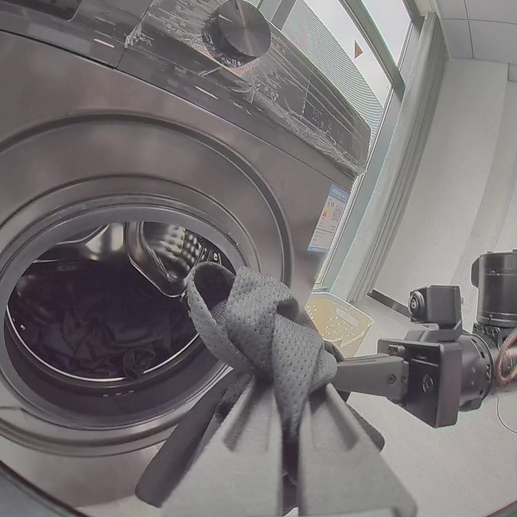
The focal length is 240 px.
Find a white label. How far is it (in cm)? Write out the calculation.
Location: (336, 203)
Opposite edges: (317, 252), (341, 189)
Apparent size = sqrt((341 - 317)^2 + (252 - 189)^2) = 67 px
Physical size ≈ 11.0 cm
Distance = focal length * physical size / apparent size = 240 * 11.0 / 67 = 39.4 cm
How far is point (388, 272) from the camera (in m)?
2.371
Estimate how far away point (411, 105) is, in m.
1.795
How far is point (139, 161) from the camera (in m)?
0.184
